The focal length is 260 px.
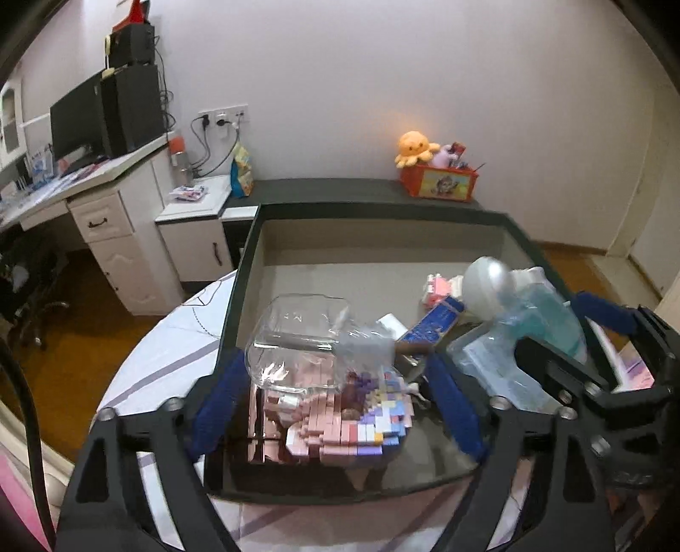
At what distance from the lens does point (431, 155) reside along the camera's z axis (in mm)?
937

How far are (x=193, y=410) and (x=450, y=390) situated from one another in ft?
0.287

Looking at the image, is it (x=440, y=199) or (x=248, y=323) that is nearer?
(x=248, y=323)

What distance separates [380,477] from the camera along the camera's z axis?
116mm

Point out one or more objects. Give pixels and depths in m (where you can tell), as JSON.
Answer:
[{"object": "clear glass bottle", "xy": [306, 344]}, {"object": "dark-rimmed box", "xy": [238, 297], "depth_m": 0.154}]

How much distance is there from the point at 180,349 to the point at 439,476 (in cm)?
20.0

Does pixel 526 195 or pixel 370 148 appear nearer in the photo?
pixel 370 148

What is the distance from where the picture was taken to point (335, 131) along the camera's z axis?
1.023 m

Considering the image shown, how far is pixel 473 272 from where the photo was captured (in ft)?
0.521

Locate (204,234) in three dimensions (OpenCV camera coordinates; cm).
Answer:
(-49.6, -17.3, 90.5)

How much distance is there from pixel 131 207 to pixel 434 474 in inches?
39.60

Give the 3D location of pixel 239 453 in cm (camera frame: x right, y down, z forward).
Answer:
(-4.3, 7.8, 9.3)

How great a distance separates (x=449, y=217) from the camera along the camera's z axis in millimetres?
246

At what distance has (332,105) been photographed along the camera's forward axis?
93.9cm

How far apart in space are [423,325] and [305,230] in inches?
5.55

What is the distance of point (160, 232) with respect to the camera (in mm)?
876

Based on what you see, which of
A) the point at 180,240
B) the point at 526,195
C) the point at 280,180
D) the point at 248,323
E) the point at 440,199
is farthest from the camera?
the point at 526,195

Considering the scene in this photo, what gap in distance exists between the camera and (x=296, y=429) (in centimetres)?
9.0
